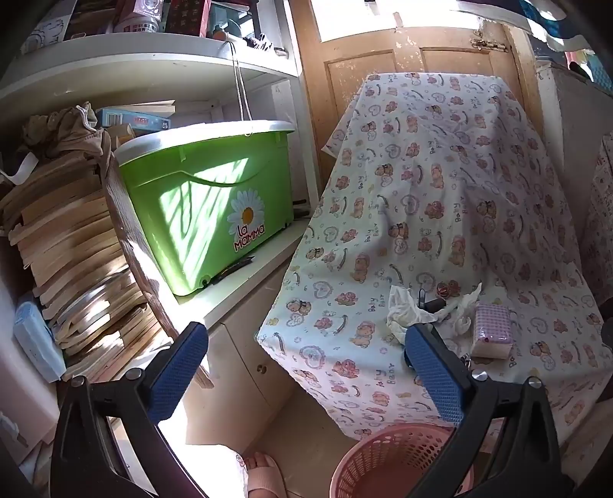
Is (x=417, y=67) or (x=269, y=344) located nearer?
(x=269, y=344)

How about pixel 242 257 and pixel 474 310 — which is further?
pixel 242 257

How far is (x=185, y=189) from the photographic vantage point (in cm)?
32.2

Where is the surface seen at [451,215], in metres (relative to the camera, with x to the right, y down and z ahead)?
(0.232, -0.063, 0.316)

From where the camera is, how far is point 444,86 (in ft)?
1.213

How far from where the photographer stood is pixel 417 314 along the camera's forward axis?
0.823 feet

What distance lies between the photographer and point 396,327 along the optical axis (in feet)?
0.852

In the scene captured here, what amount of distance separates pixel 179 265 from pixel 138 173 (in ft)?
0.534

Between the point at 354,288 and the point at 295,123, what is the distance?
48.0 centimetres

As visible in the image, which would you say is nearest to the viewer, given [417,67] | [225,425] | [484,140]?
[484,140]

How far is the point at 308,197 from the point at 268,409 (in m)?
0.580

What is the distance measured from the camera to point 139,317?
0.900 ft

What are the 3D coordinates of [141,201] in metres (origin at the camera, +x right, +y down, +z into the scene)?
(-0.229, -0.077, 0.268)

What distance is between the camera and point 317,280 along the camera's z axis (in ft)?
1.267

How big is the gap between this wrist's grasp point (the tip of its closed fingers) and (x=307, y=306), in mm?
222

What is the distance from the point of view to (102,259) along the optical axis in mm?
246

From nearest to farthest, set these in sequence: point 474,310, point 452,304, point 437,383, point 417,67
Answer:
point 437,383 < point 474,310 < point 452,304 < point 417,67

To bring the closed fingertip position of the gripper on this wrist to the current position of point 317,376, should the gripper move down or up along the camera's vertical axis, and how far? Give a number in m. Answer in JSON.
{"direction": "down", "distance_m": 0.122}

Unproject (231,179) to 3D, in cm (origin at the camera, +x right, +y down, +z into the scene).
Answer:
(-13.5, -13.9, 40.2)

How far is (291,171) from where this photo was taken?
647 mm

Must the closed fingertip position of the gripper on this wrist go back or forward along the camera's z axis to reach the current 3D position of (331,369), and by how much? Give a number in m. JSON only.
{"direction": "forward", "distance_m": 0.124}

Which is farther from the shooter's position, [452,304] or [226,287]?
[226,287]

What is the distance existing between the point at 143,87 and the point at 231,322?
1.709 feet

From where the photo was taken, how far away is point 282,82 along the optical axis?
1.803 feet

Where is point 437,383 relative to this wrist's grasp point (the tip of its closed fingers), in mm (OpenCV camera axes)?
(50, 13, -62)

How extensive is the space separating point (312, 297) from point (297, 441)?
1.448ft

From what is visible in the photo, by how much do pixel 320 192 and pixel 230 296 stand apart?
1.241ft
